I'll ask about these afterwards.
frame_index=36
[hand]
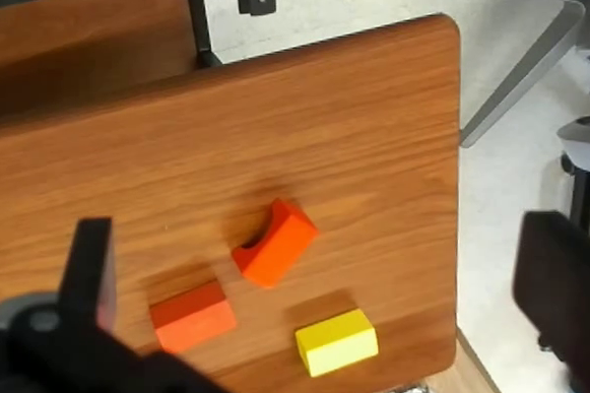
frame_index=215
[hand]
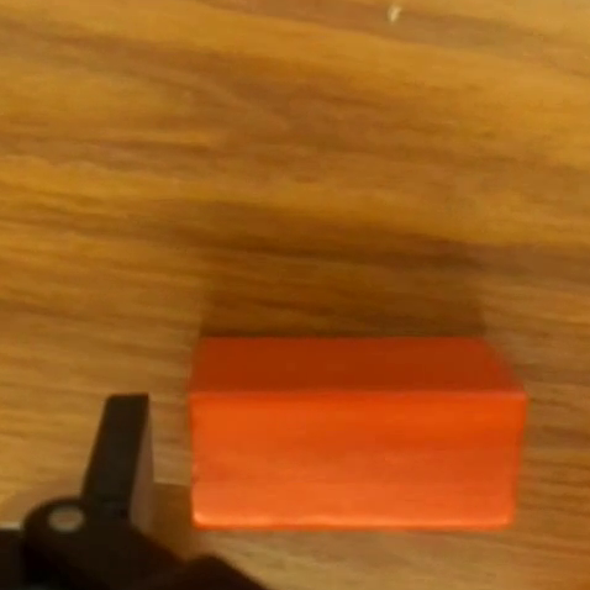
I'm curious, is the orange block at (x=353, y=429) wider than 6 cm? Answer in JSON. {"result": false}
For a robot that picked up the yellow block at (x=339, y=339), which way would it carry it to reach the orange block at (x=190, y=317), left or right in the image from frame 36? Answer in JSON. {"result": "left"}
